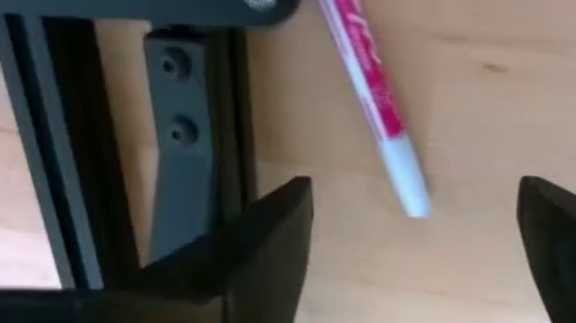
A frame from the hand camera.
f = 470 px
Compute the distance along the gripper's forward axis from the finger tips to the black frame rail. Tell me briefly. 3 centimeters along the approach axis.
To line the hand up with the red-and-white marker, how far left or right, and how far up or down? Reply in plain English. 1 centimeter to the left and 3 centimeters up in the gripper's own frame.
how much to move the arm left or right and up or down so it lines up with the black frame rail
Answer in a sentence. Go 6 centimeters to the left and 0 centimeters up.
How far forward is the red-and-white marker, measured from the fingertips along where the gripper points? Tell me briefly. Approximately 4 centimeters.
